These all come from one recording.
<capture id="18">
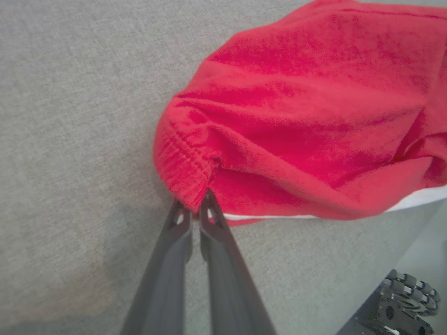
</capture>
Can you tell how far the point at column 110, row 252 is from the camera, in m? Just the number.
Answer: 0.108
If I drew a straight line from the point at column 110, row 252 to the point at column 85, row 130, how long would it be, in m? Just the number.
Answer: 0.064
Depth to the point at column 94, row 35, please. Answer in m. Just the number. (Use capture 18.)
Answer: 0.131
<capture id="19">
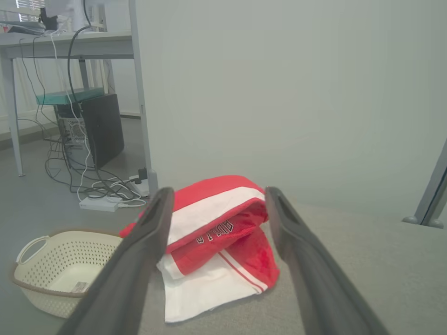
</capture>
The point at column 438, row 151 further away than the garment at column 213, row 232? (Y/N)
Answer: Y
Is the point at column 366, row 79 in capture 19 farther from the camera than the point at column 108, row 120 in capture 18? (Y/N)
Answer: Y
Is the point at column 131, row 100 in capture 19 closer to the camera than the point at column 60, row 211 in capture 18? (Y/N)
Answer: N
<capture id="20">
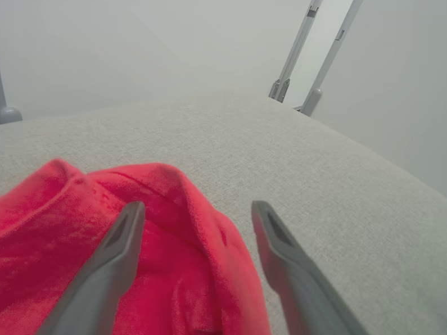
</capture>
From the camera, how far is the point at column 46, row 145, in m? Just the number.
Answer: 0.247
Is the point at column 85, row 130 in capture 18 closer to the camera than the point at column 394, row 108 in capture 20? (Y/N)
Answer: Y
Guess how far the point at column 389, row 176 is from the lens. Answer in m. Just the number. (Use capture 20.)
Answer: 0.405
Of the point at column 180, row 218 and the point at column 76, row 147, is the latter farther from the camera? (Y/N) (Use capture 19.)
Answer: Y
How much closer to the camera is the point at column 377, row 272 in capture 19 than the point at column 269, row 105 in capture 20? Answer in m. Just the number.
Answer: 0.195
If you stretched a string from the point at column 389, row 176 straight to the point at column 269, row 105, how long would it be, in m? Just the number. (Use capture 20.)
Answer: 0.224
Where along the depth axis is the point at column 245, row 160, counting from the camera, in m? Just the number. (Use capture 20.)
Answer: 0.319
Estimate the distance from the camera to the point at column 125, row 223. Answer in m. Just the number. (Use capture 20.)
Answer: 0.089
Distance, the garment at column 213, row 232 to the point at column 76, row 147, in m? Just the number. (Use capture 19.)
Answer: 1.481
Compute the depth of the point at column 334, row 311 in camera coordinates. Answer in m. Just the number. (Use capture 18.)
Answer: 0.173
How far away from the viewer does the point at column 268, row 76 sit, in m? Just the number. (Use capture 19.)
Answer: 0.697
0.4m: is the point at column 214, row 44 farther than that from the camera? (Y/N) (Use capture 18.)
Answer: N
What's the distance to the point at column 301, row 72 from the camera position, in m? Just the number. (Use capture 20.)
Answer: 1.200
